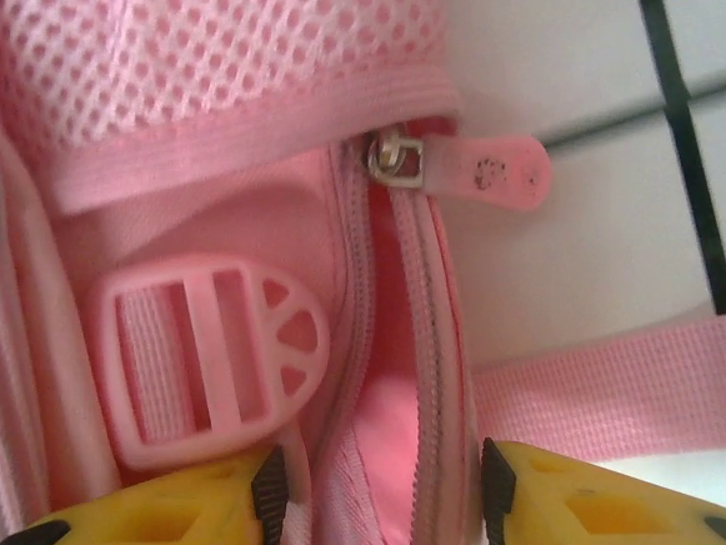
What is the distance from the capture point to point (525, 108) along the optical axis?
106 mm

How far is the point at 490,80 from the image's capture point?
0.358 ft

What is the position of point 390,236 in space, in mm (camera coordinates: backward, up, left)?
(-87, 6, -5)

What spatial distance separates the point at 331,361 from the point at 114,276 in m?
0.038

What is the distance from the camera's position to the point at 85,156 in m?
0.078

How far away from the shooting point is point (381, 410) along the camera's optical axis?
93 mm

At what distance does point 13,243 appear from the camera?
0.074 meters

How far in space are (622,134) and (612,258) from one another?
0.025 metres

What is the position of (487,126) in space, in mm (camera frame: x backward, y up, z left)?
(-110, 32, -28)

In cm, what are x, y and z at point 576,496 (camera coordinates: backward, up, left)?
(-6.7, -3.1, -3.0)

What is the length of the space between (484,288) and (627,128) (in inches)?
1.73

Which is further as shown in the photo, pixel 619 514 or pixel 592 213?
pixel 592 213

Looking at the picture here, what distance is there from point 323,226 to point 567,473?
55mm

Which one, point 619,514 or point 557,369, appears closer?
point 619,514

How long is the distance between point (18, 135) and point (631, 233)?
4.44 inches

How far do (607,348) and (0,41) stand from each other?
0.123 metres

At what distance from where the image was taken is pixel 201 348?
75mm

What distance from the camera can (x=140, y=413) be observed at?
7.6 centimetres

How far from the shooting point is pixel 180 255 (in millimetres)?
80

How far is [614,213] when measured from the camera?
10.1 cm
